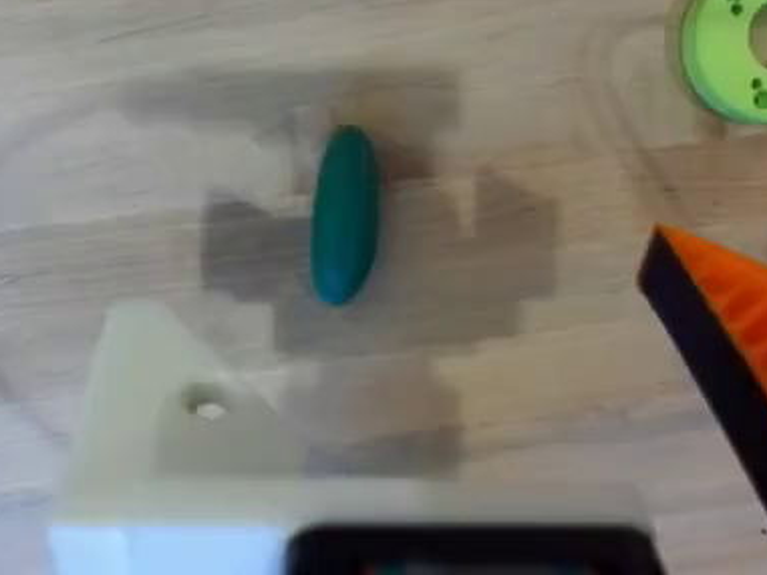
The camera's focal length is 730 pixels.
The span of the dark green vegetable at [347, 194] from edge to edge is 31 millimetres.
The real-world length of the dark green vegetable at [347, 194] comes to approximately 88 millimetres.
